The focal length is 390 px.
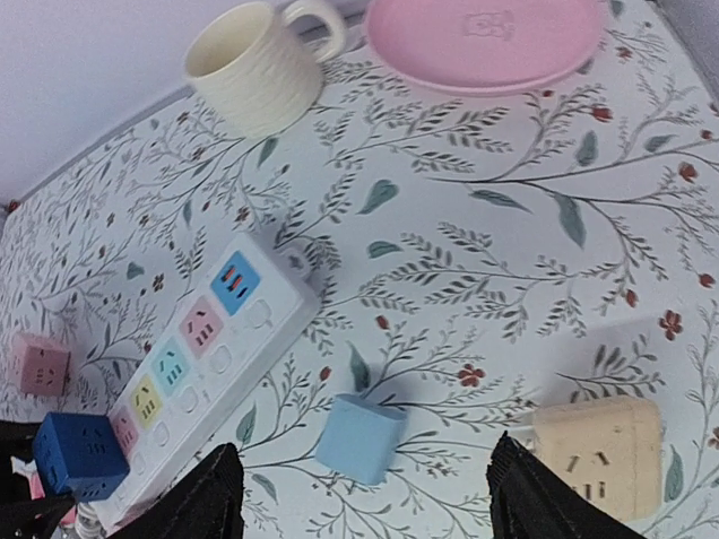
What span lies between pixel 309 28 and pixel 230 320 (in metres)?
0.317

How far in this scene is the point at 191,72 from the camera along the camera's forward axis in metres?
0.268

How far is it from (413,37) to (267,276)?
0.755 feet

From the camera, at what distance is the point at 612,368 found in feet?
0.593

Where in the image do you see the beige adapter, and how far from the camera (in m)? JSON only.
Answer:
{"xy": [597, 457], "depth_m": 0.128}

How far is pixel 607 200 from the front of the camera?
20.5 centimetres

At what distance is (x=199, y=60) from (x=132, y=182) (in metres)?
0.182

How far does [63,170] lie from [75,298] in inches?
11.18

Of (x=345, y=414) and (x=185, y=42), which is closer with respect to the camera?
(x=345, y=414)

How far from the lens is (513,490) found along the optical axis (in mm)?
76

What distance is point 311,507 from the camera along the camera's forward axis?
0.220 metres

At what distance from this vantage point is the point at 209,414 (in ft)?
0.775

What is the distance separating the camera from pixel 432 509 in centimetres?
19.5

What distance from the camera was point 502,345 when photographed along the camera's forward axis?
20.9cm

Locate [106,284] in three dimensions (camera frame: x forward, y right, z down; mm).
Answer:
(356, -274, 16)

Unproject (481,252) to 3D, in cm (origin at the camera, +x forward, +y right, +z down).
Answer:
(22.8, 7.4, -1.0)

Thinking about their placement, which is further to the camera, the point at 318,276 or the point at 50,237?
the point at 50,237

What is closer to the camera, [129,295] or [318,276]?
[318,276]
